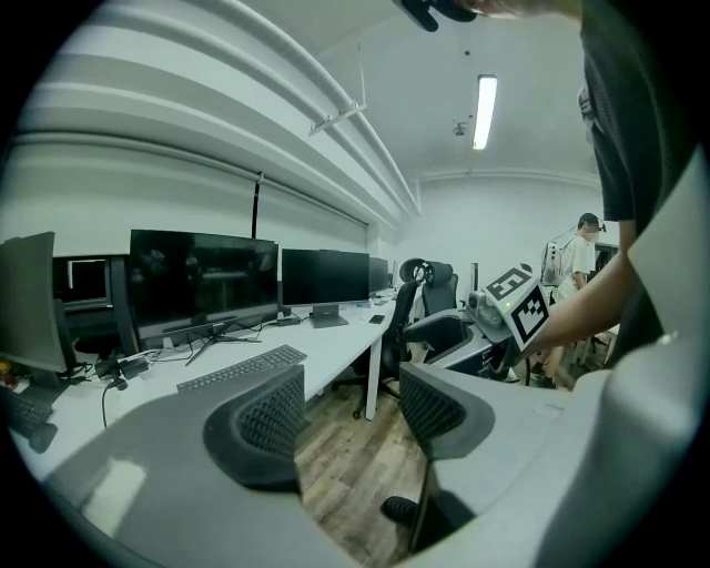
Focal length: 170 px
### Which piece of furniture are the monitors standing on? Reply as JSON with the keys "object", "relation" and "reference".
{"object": "monitors", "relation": "on", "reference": "white desk"}

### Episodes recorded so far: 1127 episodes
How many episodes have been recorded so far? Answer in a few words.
1127 episodes

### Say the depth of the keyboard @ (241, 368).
roughly 1.4 ft

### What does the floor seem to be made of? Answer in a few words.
Wood or wood-look planks

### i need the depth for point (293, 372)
roughly 0.3 ft

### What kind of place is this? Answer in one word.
Office

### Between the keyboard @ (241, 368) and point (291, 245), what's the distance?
roughly 3.7 ft

